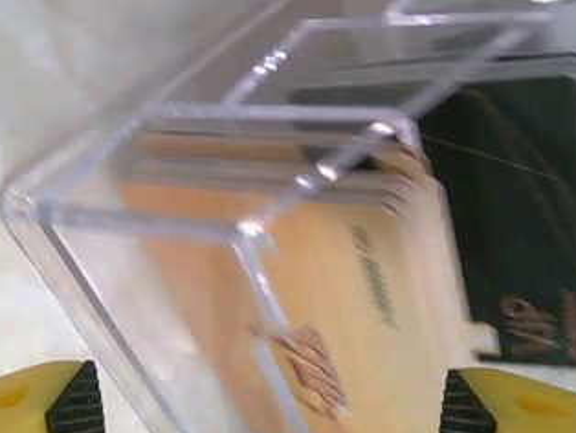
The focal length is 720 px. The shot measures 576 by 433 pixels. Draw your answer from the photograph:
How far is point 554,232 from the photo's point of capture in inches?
5.77

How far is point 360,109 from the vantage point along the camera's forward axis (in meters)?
0.122

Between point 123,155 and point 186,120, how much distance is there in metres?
0.014

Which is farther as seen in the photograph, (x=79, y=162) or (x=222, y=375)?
(x=222, y=375)

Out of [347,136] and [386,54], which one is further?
[386,54]

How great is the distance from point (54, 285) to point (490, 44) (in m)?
0.093

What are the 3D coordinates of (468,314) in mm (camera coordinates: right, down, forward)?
(42, 22, 171)

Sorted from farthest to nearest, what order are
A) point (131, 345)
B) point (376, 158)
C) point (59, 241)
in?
point (131, 345), point (59, 241), point (376, 158)

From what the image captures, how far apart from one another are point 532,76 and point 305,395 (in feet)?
0.271

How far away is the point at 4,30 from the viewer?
11.6cm

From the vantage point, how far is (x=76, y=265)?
14.1 cm

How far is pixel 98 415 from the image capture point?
0.315ft

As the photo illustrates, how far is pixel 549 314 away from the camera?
164 millimetres

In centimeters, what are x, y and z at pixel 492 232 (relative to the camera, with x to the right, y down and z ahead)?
(4.2, 0.3, 15.1)

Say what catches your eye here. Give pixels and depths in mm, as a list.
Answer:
- tan card [371, 312]: 132 mm
- black card [518, 221]: 147 mm

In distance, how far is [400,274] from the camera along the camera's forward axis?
12.3 centimetres

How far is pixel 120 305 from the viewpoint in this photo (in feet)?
0.499

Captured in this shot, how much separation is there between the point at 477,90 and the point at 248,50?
0.173 ft
